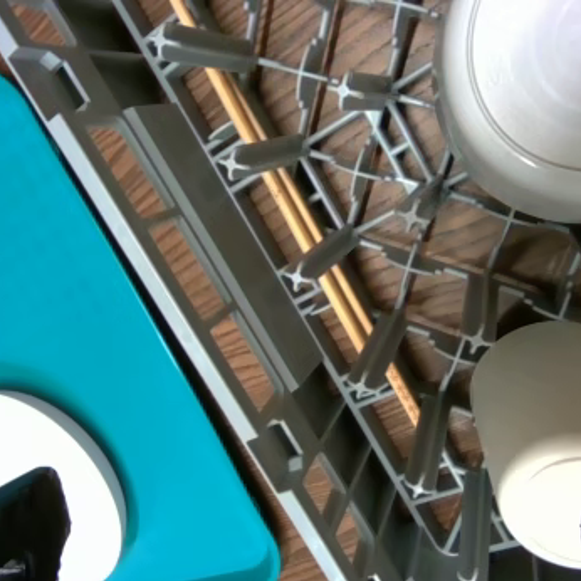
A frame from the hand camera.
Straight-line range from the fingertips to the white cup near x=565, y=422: twelve centimetres.
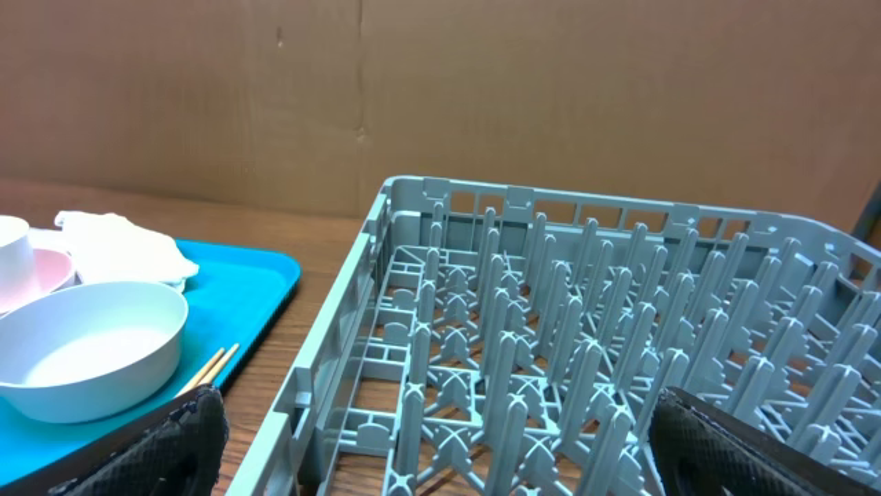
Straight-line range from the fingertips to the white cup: forty centimetres.
